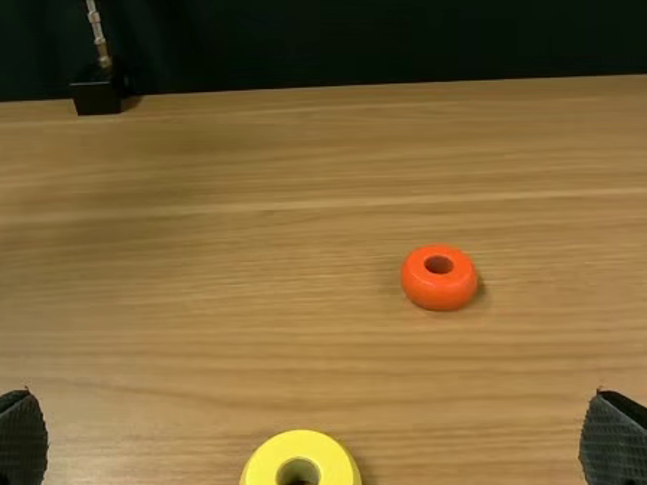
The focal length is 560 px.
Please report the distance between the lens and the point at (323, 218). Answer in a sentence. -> The distance from the camera to the point at (323, 218) is 41 cm.
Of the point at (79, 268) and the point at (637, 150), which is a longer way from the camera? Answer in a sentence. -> For the point at (79, 268) versus the point at (637, 150), the deeper object is the point at (637, 150).
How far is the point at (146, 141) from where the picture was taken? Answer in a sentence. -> The distance between the lens and the point at (146, 141) is 51 cm.
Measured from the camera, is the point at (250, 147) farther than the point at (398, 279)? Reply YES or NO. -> YES
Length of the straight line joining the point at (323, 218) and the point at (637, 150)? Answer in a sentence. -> The straight-line distance between the point at (323, 218) and the point at (637, 150) is 28 cm.
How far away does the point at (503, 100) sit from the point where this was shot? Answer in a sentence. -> The range from the camera to the point at (503, 100) is 56 cm.
